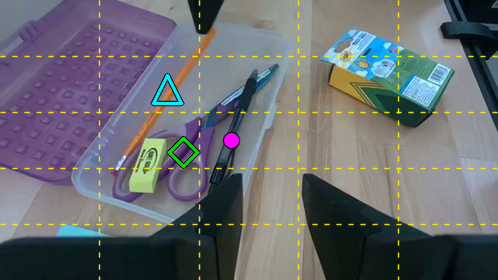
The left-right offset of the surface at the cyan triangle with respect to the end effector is ten centimetres to the left.
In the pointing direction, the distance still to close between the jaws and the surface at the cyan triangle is eighteen centimetres.
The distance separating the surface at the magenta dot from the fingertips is thirteen centimetres.
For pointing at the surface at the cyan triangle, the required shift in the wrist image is up.
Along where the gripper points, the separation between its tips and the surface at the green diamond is eleven centimetres.
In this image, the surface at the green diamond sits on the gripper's left.
